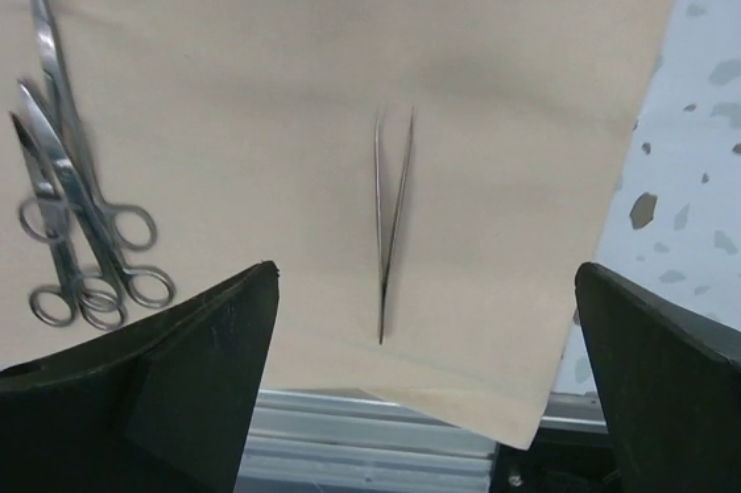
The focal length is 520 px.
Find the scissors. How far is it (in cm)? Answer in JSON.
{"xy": [41, 140], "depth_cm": 24.9}
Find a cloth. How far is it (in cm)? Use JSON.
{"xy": [243, 28], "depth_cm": 22.1}
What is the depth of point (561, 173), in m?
0.248
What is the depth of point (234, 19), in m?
0.220
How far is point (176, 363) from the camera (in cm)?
9.0
